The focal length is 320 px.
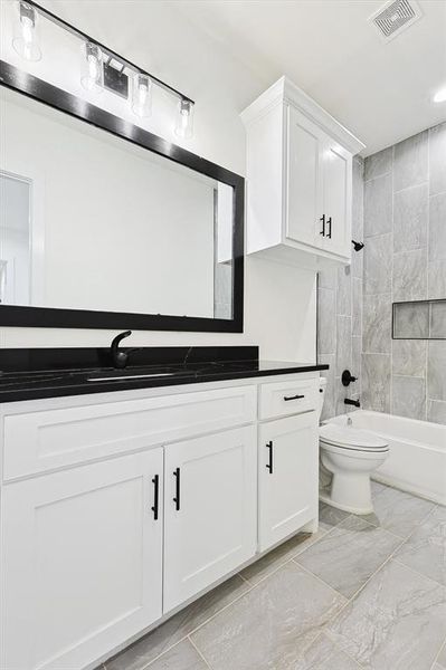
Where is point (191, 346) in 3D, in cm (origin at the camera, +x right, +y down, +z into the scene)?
(-17, 6, 170)

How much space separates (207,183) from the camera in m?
1.82

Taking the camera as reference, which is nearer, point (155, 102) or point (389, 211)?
point (155, 102)

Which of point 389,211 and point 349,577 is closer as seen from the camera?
point 349,577

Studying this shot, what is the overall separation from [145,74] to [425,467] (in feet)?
9.20

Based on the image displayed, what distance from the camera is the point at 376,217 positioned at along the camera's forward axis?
294 cm

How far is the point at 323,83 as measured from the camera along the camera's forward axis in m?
2.14

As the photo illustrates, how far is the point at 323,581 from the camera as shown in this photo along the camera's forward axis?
4.61ft

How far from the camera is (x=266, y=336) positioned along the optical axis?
2.07m

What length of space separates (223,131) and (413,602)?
2.45m

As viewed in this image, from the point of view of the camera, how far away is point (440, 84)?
2146mm

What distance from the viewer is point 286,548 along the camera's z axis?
162cm

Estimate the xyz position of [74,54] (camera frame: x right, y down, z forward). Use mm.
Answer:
(-611, -1156, 1320)

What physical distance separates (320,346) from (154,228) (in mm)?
1534

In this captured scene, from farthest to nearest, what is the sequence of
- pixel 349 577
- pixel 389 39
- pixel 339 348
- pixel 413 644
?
pixel 339 348
pixel 389 39
pixel 349 577
pixel 413 644

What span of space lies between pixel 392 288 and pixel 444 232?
55cm

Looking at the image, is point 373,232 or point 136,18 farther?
point 373,232

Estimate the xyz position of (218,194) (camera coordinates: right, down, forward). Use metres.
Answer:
(-0.03, -0.81, 1.86)

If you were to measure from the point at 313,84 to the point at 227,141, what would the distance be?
0.84m

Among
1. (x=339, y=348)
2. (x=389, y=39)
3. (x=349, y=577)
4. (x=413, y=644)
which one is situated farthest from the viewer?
(x=339, y=348)

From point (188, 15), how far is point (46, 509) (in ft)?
7.54

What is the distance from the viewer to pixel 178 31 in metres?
1.67

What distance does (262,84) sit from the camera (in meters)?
2.06
